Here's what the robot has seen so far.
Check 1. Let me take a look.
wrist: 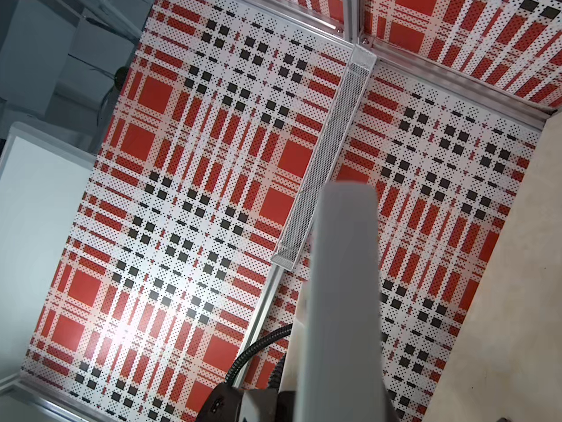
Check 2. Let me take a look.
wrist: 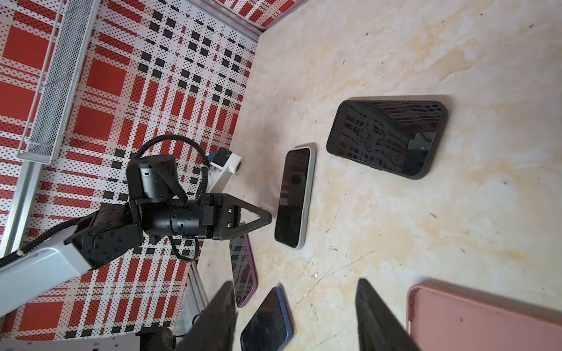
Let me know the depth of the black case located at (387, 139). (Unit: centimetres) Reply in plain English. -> Depth: 25.2 cm.
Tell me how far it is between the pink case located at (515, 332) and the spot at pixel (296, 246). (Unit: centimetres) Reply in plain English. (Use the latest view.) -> Close to 23.7 cm.
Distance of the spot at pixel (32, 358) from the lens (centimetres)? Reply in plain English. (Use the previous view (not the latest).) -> Around 89.0 cm.
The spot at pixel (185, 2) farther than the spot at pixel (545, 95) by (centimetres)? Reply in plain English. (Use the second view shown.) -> Just about 50.3 cm.
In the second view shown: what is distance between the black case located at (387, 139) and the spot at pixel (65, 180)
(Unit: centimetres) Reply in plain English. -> Best guess: 75.0 cm.
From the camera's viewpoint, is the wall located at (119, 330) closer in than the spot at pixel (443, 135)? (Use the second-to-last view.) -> No
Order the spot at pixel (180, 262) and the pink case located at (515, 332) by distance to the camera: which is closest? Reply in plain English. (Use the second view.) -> Pretty sure it's the pink case located at (515, 332).
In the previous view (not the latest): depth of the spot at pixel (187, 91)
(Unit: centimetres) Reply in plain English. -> Estimated at 80.0 cm.
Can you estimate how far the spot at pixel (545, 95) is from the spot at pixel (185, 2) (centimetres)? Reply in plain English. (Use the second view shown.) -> My estimate is 79.9 cm.
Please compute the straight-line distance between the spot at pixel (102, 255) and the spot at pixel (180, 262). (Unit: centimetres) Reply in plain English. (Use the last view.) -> 46.3 cm
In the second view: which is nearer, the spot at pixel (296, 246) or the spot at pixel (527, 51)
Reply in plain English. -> Closer: the spot at pixel (527, 51)
